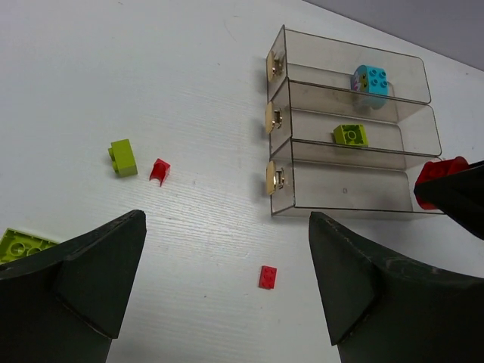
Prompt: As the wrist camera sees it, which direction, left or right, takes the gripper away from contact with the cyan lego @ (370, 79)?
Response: Left

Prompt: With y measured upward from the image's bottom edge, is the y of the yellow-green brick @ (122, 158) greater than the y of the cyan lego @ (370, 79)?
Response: No

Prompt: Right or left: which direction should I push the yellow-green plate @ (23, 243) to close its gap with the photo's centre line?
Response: Right

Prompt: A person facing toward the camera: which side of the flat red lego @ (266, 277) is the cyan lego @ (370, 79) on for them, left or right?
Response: Left

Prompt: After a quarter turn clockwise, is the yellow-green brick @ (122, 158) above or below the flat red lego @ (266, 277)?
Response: Above

